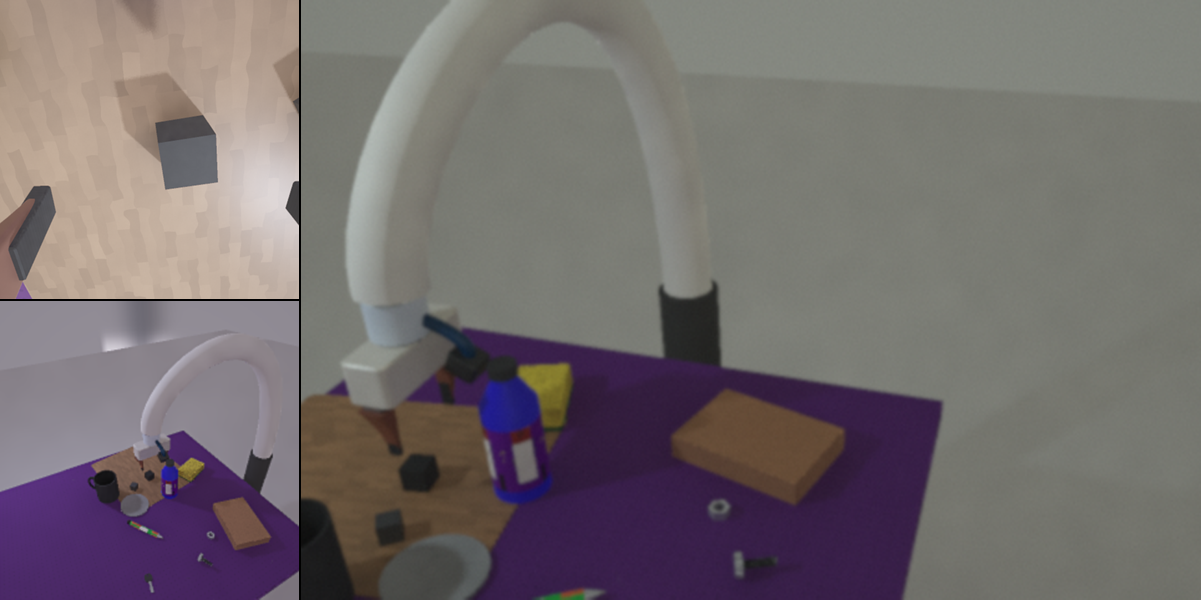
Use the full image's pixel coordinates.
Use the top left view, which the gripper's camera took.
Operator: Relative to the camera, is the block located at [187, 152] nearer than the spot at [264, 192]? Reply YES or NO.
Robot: YES
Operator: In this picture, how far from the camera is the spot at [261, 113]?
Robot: 0.149 m
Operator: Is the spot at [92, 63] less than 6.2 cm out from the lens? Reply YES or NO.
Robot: NO
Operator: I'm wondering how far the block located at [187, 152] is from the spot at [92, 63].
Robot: 0.069 m
